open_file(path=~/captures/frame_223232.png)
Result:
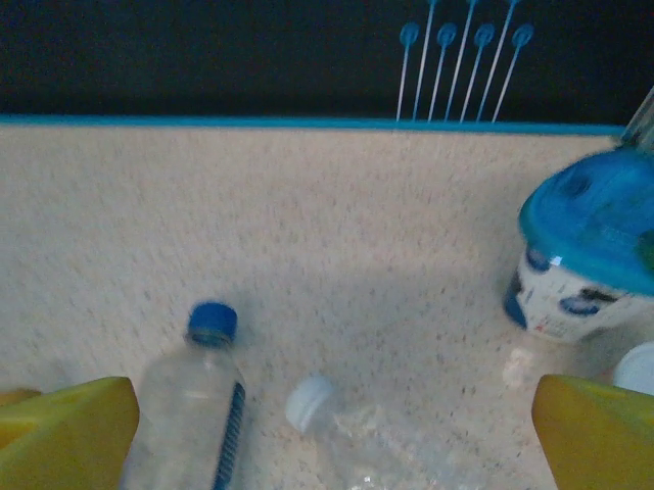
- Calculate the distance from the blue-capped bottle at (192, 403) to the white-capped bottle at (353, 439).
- ~105 millimetres
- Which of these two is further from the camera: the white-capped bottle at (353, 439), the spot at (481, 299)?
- The spot at (481, 299) is further.
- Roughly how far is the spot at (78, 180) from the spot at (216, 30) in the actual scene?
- Somewhere around 203 millimetres.
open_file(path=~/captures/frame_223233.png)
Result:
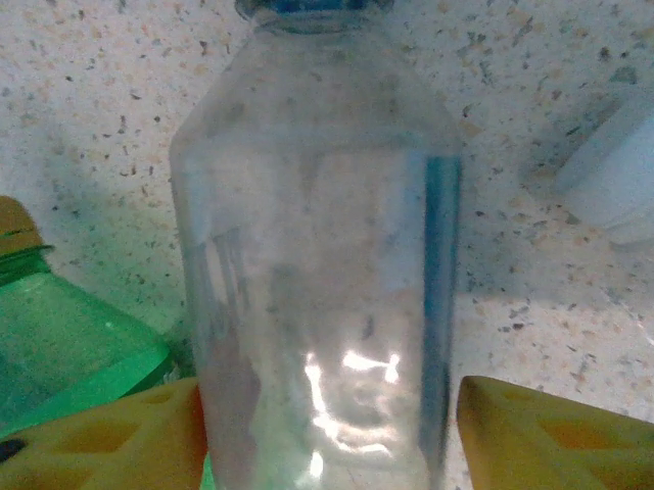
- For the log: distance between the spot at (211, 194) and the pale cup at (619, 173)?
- Somewhere around 77 millimetres.
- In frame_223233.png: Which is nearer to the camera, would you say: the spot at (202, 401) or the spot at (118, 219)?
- Going with the spot at (202, 401).
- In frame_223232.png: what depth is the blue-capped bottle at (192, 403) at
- 257 millimetres, roughly.
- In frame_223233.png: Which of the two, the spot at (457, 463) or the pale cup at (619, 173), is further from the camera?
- Looks like the spot at (457, 463).
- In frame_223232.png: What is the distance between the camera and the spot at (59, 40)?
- Approximately 412 millimetres.
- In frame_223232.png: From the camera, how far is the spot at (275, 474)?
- The camera is 231 millimetres from the spot at (275, 474).
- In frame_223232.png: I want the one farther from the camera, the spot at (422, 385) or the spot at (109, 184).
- It's the spot at (109, 184).
